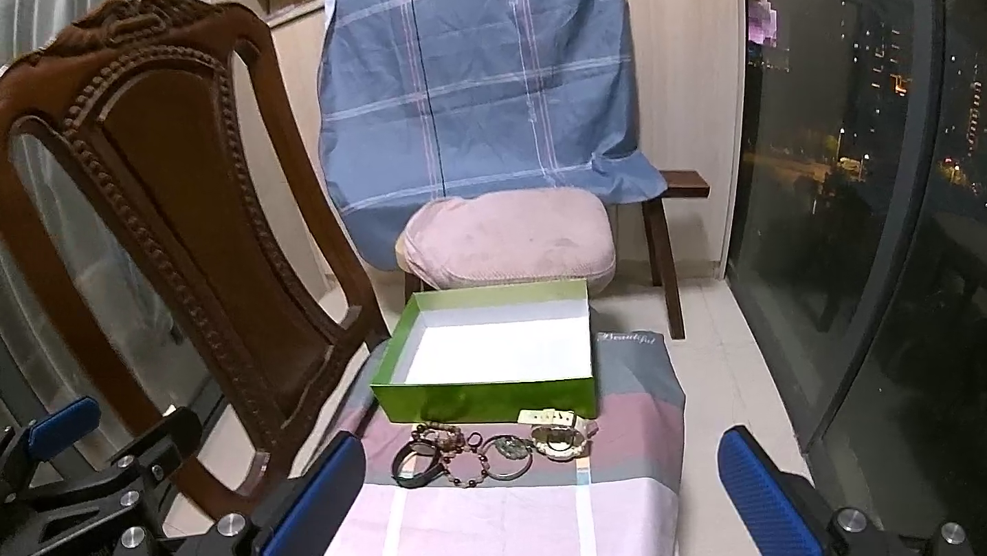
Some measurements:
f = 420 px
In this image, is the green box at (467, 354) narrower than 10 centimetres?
no
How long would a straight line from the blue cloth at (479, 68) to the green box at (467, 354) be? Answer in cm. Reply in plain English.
I'd say 86.3 centimetres.
